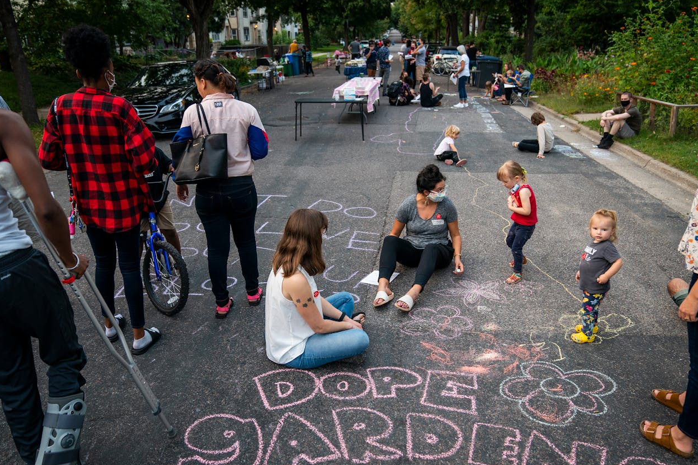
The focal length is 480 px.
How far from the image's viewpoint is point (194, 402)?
9.98 feet

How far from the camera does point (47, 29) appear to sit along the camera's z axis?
17416 millimetres

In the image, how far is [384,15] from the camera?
66490mm

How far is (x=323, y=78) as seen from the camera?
84.4 feet

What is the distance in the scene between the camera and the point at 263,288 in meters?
4.47

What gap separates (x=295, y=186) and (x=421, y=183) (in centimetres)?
352

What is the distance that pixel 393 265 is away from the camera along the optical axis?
4243 millimetres

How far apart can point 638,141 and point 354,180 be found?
5967 mm

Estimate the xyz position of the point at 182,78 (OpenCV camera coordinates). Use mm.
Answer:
(-4196, -3891, 12338)

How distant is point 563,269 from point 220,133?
3.41 m

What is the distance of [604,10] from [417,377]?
2475 cm

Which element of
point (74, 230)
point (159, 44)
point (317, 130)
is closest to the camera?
point (74, 230)

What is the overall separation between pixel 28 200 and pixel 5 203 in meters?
0.09

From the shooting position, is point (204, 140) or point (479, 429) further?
point (204, 140)

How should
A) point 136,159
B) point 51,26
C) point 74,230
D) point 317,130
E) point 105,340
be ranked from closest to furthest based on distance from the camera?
point 105,340
point 136,159
point 74,230
point 317,130
point 51,26

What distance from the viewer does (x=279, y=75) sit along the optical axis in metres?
22.2

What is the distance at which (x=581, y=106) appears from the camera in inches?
526

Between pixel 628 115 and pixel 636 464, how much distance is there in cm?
886

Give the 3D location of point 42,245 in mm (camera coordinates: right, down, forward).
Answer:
(-3302, 137, 5348)

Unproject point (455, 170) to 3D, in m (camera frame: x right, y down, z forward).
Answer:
(1.84, -1.06, 8.25)

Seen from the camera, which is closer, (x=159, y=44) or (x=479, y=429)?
(x=479, y=429)

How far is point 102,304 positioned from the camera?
263 centimetres

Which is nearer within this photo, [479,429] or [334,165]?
[479,429]
